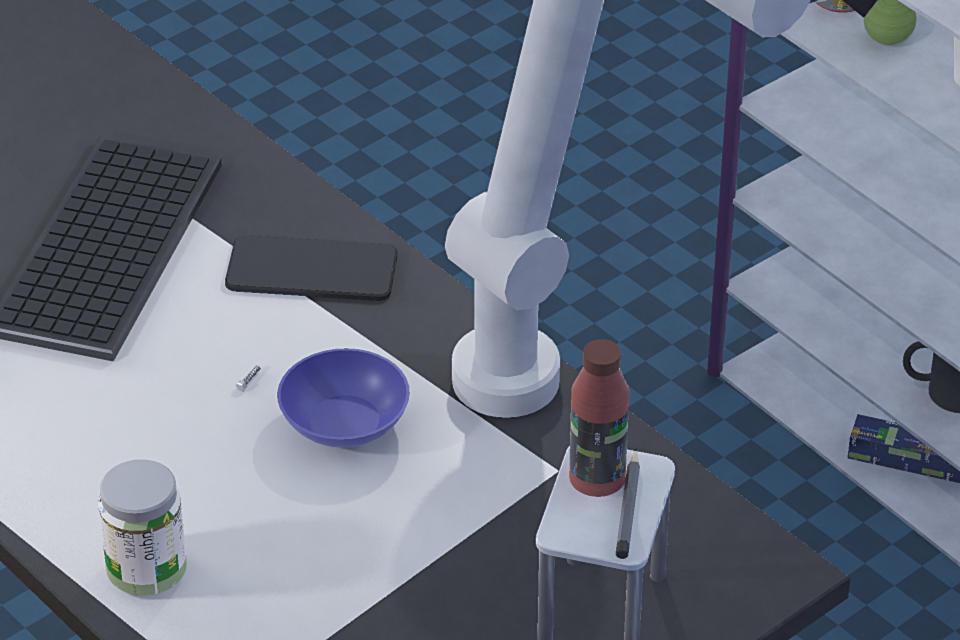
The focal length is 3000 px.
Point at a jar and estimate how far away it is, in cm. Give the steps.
Pixel: (142, 527)
Edges: (135, 460), (148, 594)
Span in pixels = √((148 - 135)² + (594 - 460)²) = 135 px
True span ≈ 11.7 cm
Depth = focal length · true span / span in pixels = 3000 · 11.7 / 135 = 260.0 cm
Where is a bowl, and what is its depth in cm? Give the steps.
Pixel: (343, 396)
Edges: (277, 398), (408, 398)
Span in pixels = 408 - 277 = 131 px
True span ≈ 11.9 cm
Depth = focal length · true span / span in pixels = 3000 · 11.9 / 131 = 272.5 cm
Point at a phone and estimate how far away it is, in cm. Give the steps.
Pixel: (311, 268)
Edges: (229, 262), (393, 273)
Span in pixels = √((393 - 229)² + (273 - 262)²) = 164 px
True span ≈ 15.9 cm
Depth = focal length · true span / span in pixels = 3000 · 15.9 / 164 = 290.9 cm
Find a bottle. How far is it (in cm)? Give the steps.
Pixel: (599, 422)
Edges: (571, 417), (627, 418)
Span in pixels = √((627 - 571)² + (418 - 417)²) = 56 px
True span ≈ 4.5 cm
Depth = focal length · true span / span in pixels = 3000 · 4.5 / 56 = 241.1 cm
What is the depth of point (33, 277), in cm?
285.9
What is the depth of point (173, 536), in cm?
254.2
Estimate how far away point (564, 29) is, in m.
2.520
